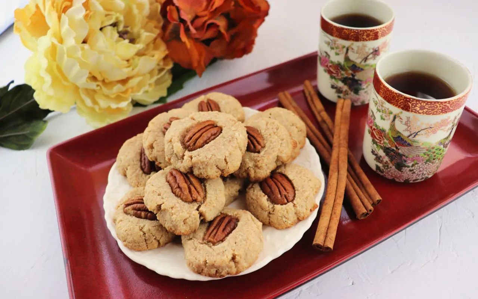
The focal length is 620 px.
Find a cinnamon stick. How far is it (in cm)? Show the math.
Position in the image: (330, 191)
Endpoints: (322, 249), (343, 100)
Size in the image = sqrt((343 - 322)^2 + (249 - 100)^2) = 150 px
Real size ≈ 11.6 cm
Depth = focal length * real size / size in the image = 620 * 11.6 / 150 = 47.9 cm
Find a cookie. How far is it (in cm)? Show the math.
Position in the image: (224, 244)
Endpoints: (187, 263), (261, 225)
Size in the image = sqrt((261 - 187)^2 + (263 - 225)^2) = 83 px
Real size ≈ 5.8 cm
Depth = focal length * real size / size in the image = 620 * 5.8 / 83 = 43.3 cm
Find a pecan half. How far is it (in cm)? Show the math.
Position in the image: (201, 135)
Endpoints: (184, 145), (217, 126)
Size in the image = sqrt((217 - 184)^2 + (145 - 126)^2) = 38 px
Real size ≈ 2.8 cm
Depth = focal length * real size / size in the image = 620 * 2.8 / 38 = 45.7 cm
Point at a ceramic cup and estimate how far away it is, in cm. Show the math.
Position in the image: (413, 119)
Endpoints: (391, 178), (436, 52)
Size in the image = sqrt((436 - 391)^2 + (178 - 52)^2) = 134 px
Real size ≈ 10.2 cm
Depth = focal length * real size / size in the image = 620 * 10.2 / 134 = 47.2 cm
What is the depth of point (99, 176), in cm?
53.6
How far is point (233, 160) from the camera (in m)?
0.453
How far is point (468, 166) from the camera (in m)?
0.513
